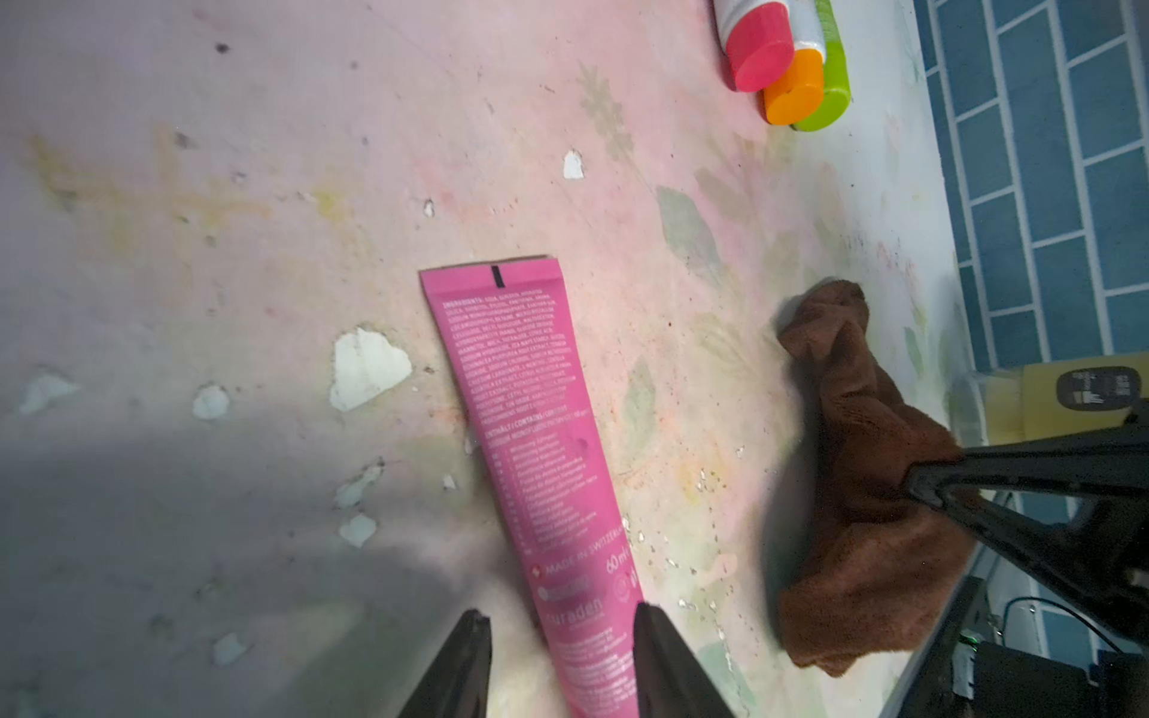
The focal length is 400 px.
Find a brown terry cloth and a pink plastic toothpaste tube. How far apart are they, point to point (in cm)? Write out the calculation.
Brown terry cloth: pixel (883, 566), depth ≈ 17.2 cm
Pink plastic toothpaste tube: pixel (500, 307), depth ≈ 11.9 cm
Gap across the image ≈ 18.3 cm
Depth gap = 17.2 − 11.9 = 5.3 cm
Total distance = √(gap across the image² + depth gap²) = √(18.3² + 5.3²) = 19.1 cm
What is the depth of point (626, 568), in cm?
12.3
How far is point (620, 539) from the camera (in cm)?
12.4
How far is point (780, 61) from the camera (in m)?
0.197
